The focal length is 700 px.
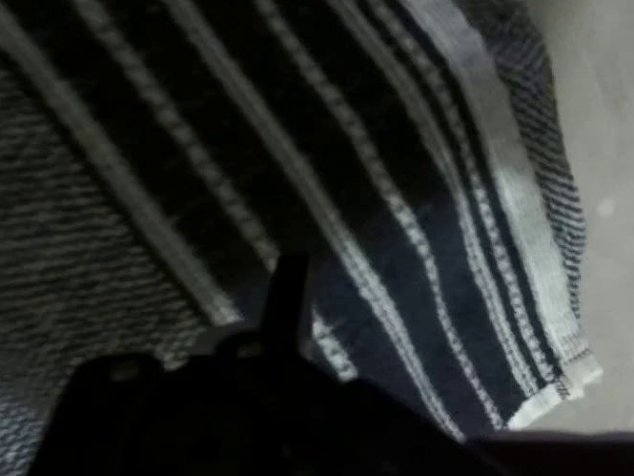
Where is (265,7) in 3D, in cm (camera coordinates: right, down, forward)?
(-1.3, -6.0, 17.9)

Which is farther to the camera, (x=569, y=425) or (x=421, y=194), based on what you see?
(x=569, y=425)

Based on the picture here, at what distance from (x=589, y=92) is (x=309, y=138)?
13.1cm

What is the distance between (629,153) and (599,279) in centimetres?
5.3

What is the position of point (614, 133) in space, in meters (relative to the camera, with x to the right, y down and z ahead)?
(0.118, -0.041, 0.266)

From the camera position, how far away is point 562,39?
0.247m

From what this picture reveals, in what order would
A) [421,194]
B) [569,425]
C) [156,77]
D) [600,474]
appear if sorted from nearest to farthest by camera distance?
[600,474], [156,77], [421,194], [569,425]

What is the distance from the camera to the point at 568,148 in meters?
0.261

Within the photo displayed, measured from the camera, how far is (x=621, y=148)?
0.269m

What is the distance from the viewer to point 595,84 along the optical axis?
0.845 feet

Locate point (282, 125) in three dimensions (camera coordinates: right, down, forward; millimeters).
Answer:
(-9, -30, 185)

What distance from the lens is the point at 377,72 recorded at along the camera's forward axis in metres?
0.187

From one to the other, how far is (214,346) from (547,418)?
215 mm

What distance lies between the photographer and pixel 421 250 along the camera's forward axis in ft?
0.662

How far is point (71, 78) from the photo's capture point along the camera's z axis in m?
0.171

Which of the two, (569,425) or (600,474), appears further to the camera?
(569,425)

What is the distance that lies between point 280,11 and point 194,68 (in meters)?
0.027

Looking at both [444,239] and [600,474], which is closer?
[600,474]

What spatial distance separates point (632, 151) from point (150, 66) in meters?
0.194

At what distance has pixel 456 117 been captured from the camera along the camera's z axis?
19.4 centimetres

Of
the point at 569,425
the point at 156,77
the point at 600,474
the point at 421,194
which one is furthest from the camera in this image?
the point at 569,425

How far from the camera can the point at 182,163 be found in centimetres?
18.0
